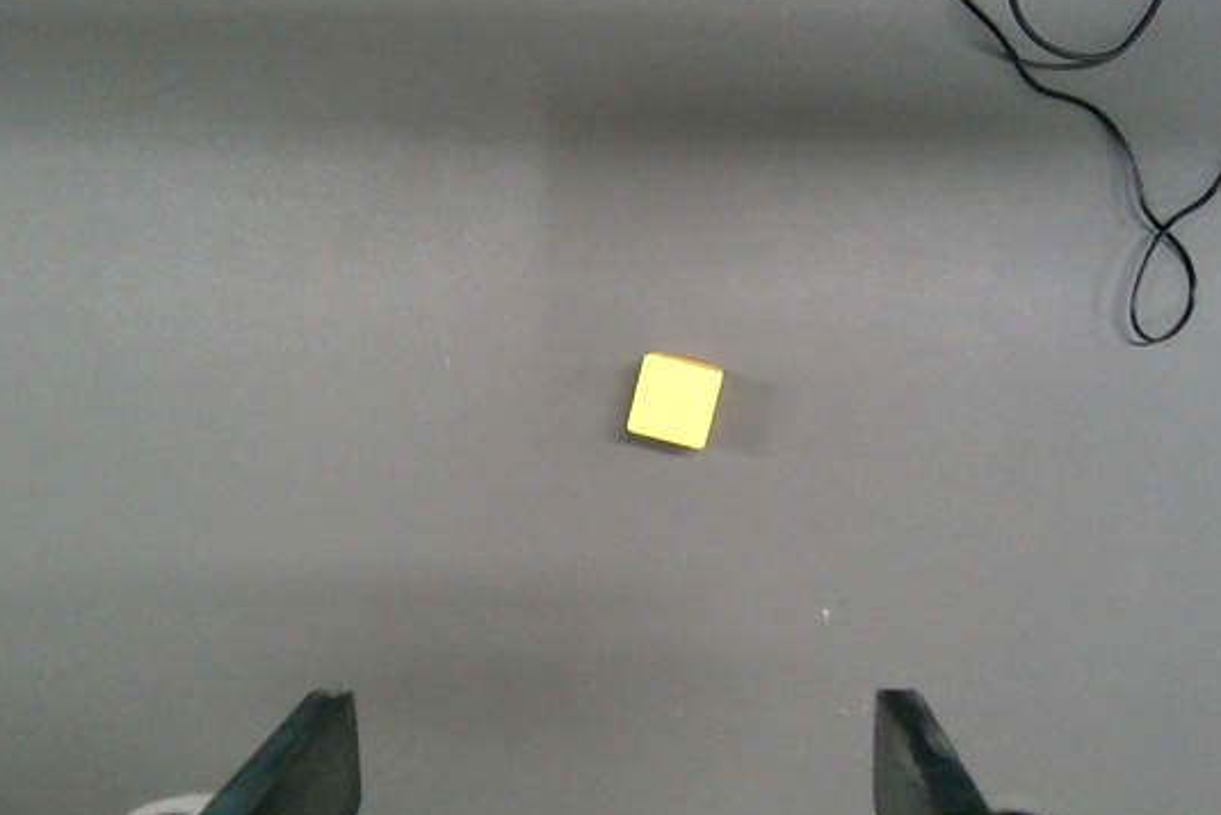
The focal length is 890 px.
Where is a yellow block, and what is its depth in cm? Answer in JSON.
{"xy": [678, 389], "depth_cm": 57.2}
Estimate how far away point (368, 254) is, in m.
0.606
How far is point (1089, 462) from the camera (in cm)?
58.5
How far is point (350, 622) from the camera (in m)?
0.624
